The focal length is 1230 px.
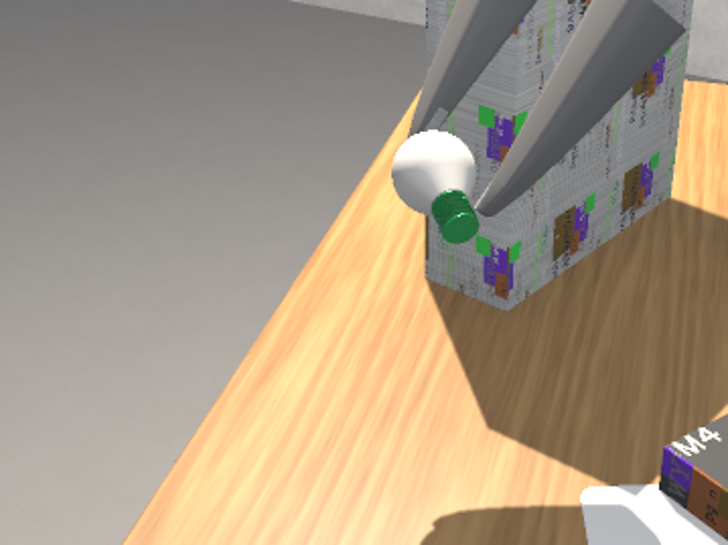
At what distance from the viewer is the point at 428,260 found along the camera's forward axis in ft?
2.419

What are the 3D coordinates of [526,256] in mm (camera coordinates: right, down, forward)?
(93, -9, 706)

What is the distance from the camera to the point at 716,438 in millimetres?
559

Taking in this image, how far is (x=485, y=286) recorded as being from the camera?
0.714 m

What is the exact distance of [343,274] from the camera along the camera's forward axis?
2.472ft

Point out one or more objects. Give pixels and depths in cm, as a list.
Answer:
- bulb [439,183]: 52.5 cm

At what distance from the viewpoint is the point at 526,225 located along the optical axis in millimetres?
695

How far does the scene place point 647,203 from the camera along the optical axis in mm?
809

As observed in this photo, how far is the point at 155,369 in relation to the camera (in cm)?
205.2

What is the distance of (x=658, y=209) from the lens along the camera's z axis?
81.9cm
